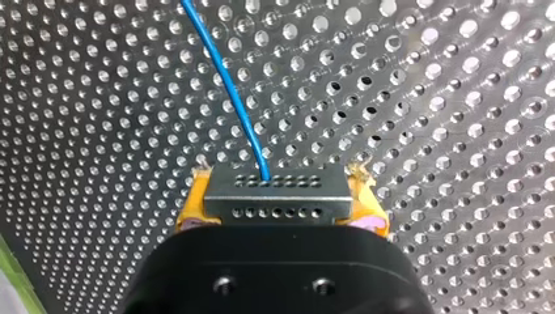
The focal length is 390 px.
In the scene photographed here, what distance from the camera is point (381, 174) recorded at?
274mm

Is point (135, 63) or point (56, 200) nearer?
point (135, 63)

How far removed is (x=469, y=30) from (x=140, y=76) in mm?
225

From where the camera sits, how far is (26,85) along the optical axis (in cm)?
34.5

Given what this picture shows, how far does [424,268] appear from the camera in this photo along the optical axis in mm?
302

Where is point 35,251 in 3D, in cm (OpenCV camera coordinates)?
(-29.2, 11.0, 47.9)

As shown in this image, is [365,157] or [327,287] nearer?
[327,287]

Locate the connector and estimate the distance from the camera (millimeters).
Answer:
(274, 192), 112 millimeters

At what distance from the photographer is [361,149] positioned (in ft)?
0.887

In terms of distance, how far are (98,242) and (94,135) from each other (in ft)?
0.453

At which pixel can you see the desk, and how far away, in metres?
(426, 98), 0.239 metres

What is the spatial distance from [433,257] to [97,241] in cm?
33.5

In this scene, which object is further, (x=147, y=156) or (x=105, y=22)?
(x=147, y=156)

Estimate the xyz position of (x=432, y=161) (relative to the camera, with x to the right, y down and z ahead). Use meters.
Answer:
(0.103, 0.000, 0.258)

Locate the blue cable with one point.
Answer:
(227, 84)

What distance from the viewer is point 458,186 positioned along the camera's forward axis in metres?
0.260

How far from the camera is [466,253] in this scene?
0.282 meters

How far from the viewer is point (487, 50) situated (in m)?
0.216

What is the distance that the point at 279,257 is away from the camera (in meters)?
0.079
